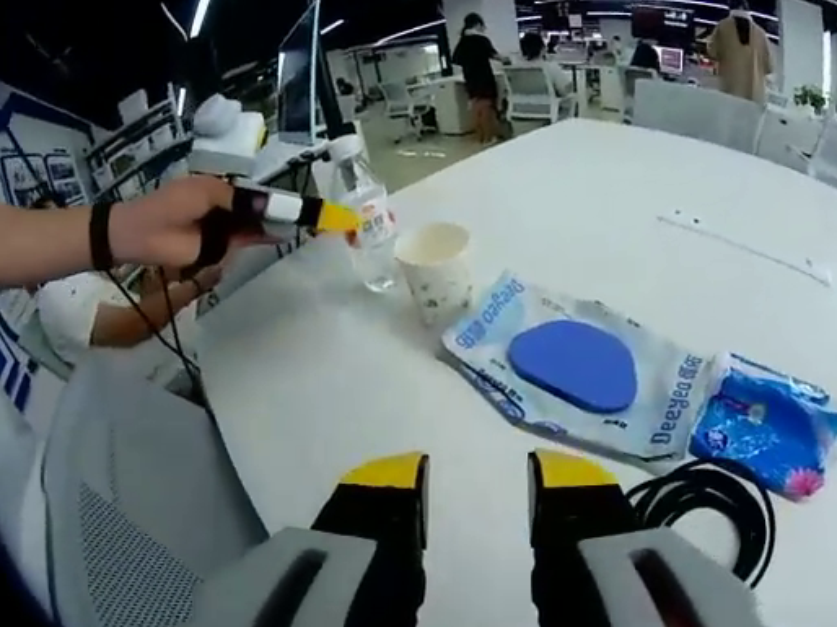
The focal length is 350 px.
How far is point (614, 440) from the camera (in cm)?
20.3
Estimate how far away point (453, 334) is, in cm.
28.9
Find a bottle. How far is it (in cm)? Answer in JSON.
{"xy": [363, 194], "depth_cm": 31.5}
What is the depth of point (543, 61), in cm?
218.2
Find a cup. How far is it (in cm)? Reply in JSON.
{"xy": [432, 251], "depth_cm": 31.7}
